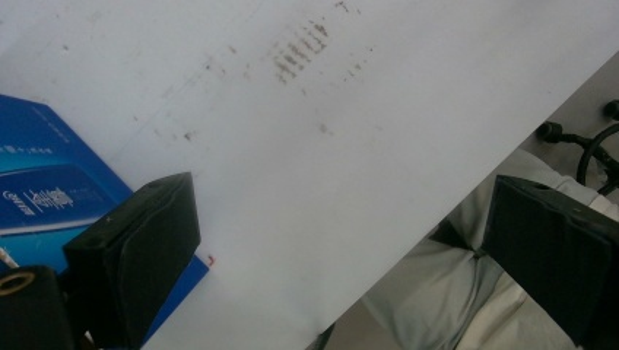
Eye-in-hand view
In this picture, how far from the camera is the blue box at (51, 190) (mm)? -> Approx. 239 mm
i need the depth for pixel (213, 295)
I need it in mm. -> Approx. 346 mm
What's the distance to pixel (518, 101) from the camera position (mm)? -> Approx. 341 mm
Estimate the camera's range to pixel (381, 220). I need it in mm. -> Approx. 346 mm
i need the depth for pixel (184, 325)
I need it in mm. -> Approx. 348 mm
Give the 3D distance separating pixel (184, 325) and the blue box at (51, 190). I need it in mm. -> Approx. 198 mm
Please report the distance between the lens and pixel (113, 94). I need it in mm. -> Approx. 331 mm
